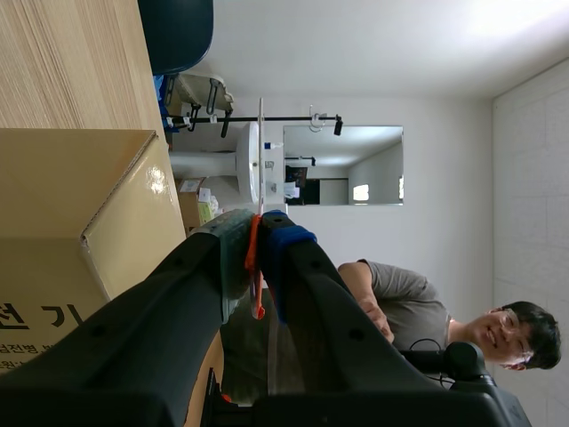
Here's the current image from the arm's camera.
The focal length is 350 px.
### Length of the straight line joining the box at (72, 197) and the person at (409, 307)? Use a full sentence.
The direct distance between the box at (72, 197) and the person at (409, 307) works out to 1.03 metres.

### Depth to the person at (409, 307), please. Use a full sentence.
As far as I can tell, the person at (409, 307) is 1.03 metres from the camera.

### How far is the box at (72, 197) from where the picture was taken? Use a full sentence.
The distance between the lens and the box at (72, 197) is 0.15 metres.

### Give the 3D distance separating point (187, 40) and point (235, 334). Tell me briefly.
Going straight from point (187, 40) to point (235, 334) covers 0.82 metres.

### Is point (540, 283) located more distant from the camera compared to point (483, 134)? Answer yes or no.
No.

### depth check: point (187, 40) beyond point (374, 119)? Answer yes or no.
No.

### Could you check which is nearer to the camera, point (219, 135) or point (235, 334)? Use a full sentence.
Of point (219, 135) and point (235, 334), the shallower in depth is point (235, 334).

### How far is point (374, 119) away from point (314, 155)? Tell me briefly.
The distance from point (374, 119) to point (314, 155) is 0.69 metres.

